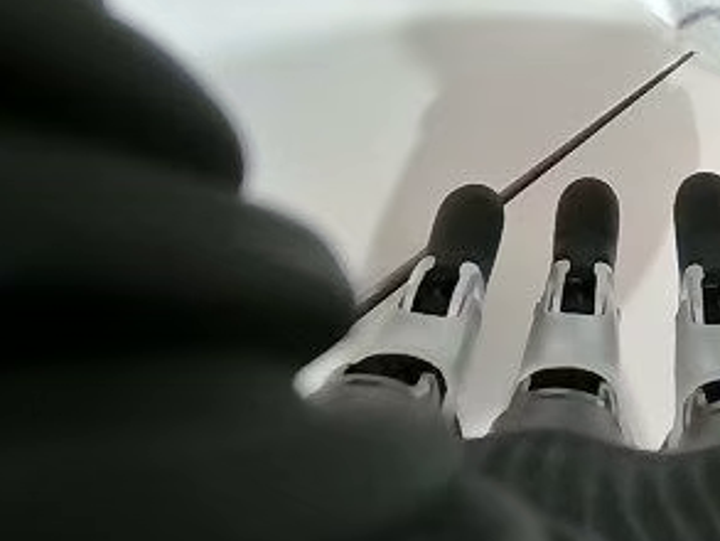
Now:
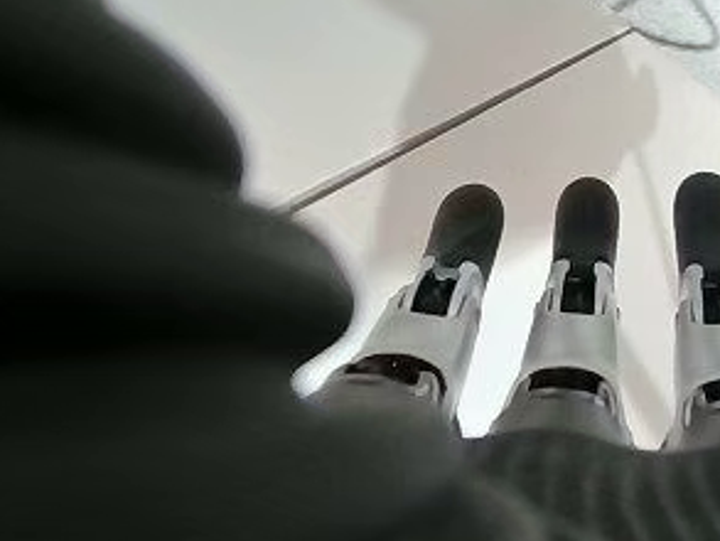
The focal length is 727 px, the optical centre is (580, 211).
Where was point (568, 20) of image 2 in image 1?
[635, 44]
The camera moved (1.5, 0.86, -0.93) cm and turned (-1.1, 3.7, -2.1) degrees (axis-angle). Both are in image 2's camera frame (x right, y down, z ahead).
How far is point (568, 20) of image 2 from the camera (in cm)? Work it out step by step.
Match in image 1: (635, 44)
Lens distortion: small
Corrected for the turn = (635, 44) rotated by (1.1, -3.7, 2.1) degrees = (594, 31)
Shift in x = 594 − 568 = 26 px
Pixels from centre = 594 − 580 = 14 px
Depth = (focal length × move right − pixels from centre × move ahead) / shift = (727 × 1.5 − 14 × (-0.93)) / 26 = (1090.5 − (-13.02)) / 26 = 1103.52 / 26 = 42.4 cm
